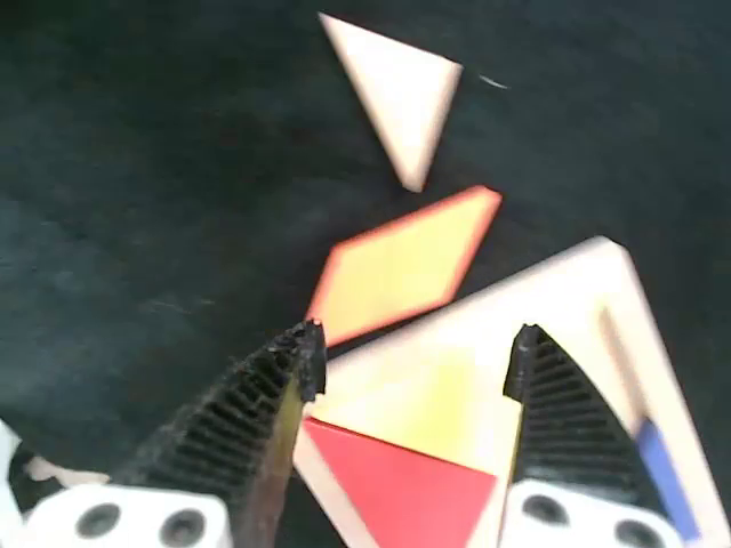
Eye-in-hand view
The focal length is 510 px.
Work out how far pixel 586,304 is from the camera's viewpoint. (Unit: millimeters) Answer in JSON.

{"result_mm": 152}

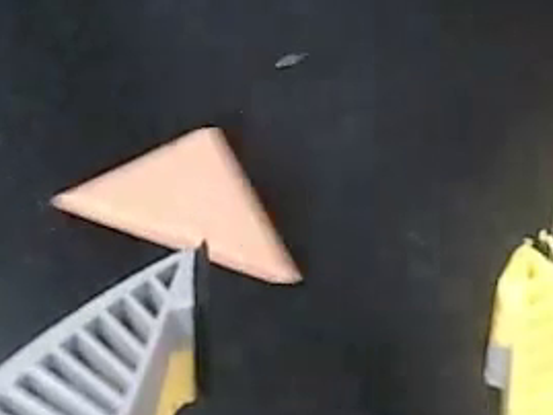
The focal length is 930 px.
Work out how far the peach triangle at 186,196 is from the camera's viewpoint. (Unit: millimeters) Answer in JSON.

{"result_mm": 213}

